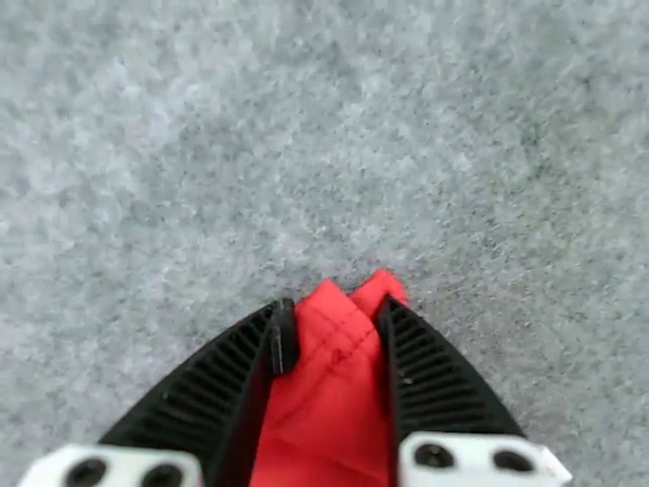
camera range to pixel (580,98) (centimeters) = 13.0
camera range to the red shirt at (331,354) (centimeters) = 11.7
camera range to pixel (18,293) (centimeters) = 12.3
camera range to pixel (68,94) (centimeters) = 11.3
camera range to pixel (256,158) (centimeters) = 12.2
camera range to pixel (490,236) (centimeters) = 13.7
